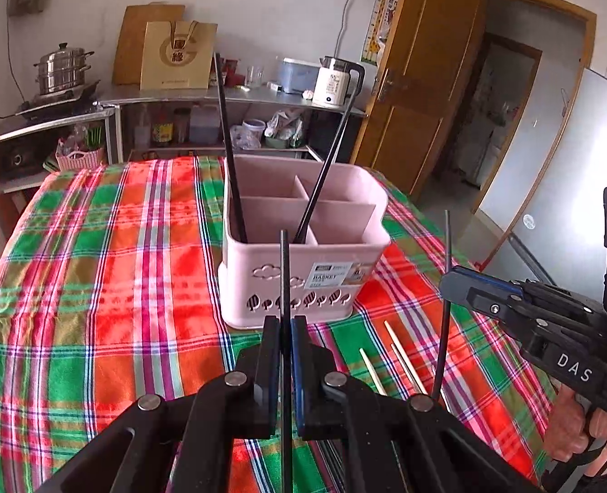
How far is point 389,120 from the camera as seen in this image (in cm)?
133.3

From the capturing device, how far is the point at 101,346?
0.655 ft

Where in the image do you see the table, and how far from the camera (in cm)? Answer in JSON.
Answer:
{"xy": [77, 297], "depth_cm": 22.6}

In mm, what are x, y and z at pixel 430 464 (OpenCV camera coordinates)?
(31, 50, 45)

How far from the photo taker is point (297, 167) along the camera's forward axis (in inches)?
10.74

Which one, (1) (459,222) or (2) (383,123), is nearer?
(2) (383,123)

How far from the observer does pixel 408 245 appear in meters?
0.451

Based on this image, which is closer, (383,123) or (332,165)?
(332,165)

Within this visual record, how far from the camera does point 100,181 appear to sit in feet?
1.277

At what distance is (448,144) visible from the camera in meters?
2.863

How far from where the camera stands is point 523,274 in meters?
0.823

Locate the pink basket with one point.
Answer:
[296,293]

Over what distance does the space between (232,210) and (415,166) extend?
69.97 inches

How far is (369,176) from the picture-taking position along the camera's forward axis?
0.923ft

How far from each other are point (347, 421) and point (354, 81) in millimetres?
1364

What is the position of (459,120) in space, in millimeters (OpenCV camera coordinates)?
(1853, -1476, 2675)

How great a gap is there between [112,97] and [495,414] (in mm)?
1368

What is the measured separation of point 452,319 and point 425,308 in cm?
4.7

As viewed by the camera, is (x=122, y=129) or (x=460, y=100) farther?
(x=460, y=100)
